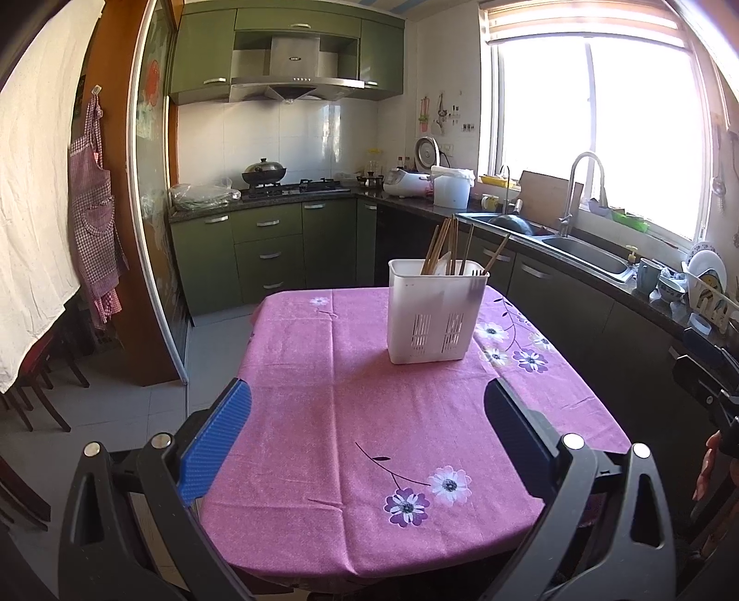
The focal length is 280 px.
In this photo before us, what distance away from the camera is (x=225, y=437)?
8.3 cm

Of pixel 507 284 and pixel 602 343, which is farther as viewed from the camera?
pixel 507 284

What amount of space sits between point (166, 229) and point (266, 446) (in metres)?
1.703

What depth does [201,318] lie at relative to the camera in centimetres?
176.6

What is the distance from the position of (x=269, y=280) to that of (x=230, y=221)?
507 millimetres

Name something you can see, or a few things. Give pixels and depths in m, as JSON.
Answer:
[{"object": "counter", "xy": [265, 195], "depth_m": 1.761}]

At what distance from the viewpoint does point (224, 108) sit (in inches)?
63.25

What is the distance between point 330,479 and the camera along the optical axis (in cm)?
27.2

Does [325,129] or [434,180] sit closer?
[434,180]

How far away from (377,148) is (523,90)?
142.0 centimetres

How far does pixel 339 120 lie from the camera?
2.089 metres

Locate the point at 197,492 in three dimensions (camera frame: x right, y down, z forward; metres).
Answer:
(-0.050, 0.056, 0.059)

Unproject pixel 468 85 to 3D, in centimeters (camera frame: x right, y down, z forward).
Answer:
(66.8, -143.8, 138.3)

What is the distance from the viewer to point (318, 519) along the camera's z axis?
22.7 centimetres

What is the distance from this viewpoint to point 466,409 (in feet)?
1.201

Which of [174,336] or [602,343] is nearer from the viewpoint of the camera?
[602,343]

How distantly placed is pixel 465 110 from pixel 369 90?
80.3 centimetres

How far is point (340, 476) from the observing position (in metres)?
0.276
